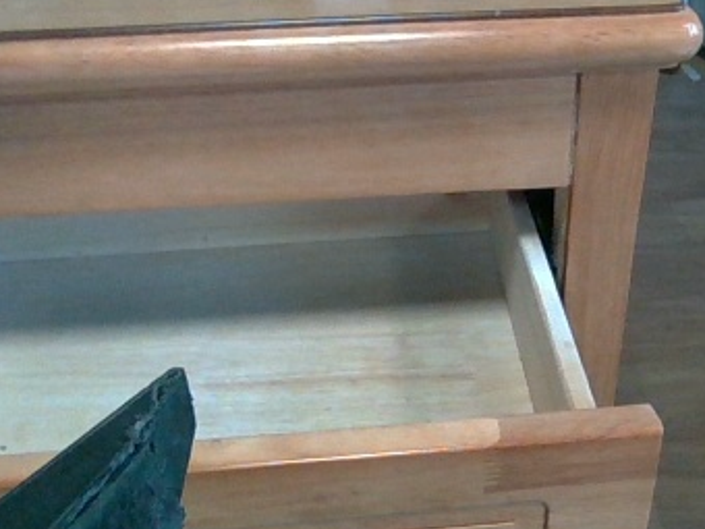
Tell me which of pixel (173,517) and pixel (343,409) sits nearer to the lens.
Answer: pixel (173,517)
Depth estimate for pixel (548,339), please. Measure in meters.
Answer: 0.376
how far is pixel (548,339) from pixel (343,409) in real life
Measure in meters.
Answer: 0.126
Looking at this photo, what's the depth of pixel (409,480), in meters?
Answer: 0.284
